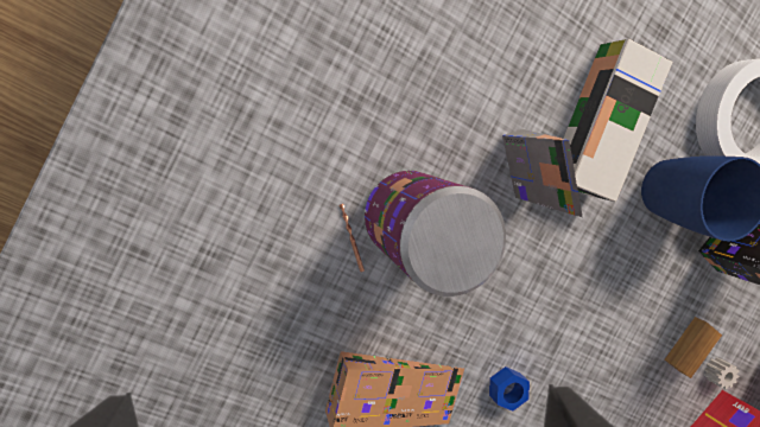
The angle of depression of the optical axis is 72°.
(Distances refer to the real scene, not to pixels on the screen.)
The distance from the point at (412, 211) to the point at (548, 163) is 5.1 inches.
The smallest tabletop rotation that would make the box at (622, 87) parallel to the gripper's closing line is 68°.
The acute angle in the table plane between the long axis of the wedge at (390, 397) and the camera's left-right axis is 15°.
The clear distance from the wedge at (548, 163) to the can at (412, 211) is 2.5 inches.
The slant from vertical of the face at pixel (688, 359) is 89°.
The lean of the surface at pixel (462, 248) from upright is 90°.
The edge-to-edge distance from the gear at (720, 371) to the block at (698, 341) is 0.9 inches.
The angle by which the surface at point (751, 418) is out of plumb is 0°.
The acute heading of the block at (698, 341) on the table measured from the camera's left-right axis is 53°.
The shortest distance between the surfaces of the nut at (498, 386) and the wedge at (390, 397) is 1.1 inches.
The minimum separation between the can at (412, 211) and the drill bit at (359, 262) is 0.5 inches.
